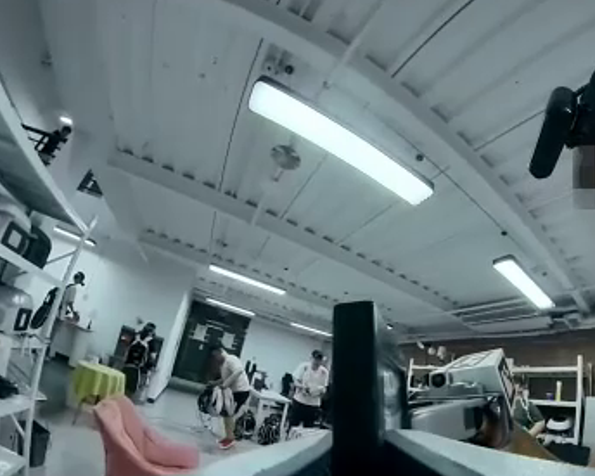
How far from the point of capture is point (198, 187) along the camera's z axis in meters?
2.897

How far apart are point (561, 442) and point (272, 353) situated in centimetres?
519.1

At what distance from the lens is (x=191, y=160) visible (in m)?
2.657

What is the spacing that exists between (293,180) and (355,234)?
0.950 m

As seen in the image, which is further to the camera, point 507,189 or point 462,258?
point 462,258

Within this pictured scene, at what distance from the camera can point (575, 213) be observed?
57.73 inches

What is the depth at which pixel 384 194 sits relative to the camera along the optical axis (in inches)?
89.35

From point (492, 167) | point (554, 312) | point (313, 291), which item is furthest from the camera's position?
point (313, 291)

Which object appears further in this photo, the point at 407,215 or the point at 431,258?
the point at 431,258

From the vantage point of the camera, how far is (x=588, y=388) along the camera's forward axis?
1621mm

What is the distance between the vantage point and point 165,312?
5.077 metres

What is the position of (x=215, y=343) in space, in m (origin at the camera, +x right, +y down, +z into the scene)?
(-1.786, 2.111, 5.208)

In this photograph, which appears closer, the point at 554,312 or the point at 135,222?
the point at 554,312

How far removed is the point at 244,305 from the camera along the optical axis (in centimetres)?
523.9

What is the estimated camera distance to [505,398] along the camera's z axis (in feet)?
0.567

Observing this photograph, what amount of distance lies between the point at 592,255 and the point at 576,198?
1.032 m

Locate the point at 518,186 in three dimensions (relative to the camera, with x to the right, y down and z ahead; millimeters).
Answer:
(1612, -492, 1585)

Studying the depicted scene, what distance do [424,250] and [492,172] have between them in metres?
1.359

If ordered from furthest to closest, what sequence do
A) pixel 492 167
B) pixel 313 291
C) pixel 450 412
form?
pixel 313 291 → pixel 492 167 → pixel 450 412

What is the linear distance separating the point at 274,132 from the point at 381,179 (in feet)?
3.115

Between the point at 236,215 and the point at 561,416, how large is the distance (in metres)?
4.524

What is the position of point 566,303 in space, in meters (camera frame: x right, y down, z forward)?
(3.475, 0.661, 2.239)

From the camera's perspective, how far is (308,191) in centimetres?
256.8
